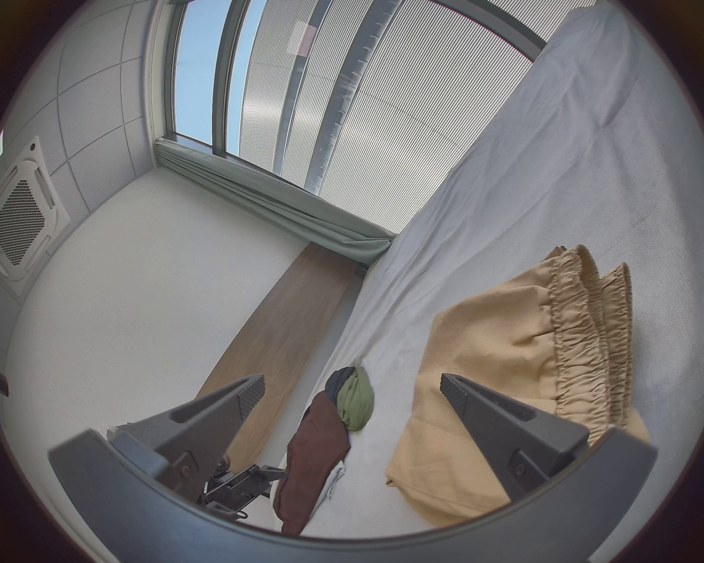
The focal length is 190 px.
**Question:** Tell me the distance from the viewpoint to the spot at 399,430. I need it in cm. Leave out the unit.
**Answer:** 23.4

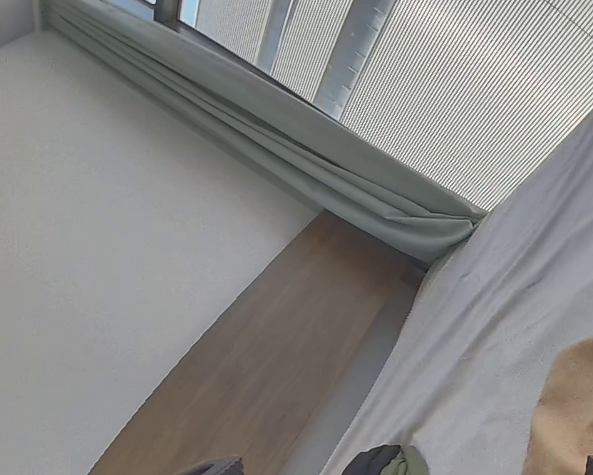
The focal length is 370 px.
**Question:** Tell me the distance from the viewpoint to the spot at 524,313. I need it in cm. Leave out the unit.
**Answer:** 42.2

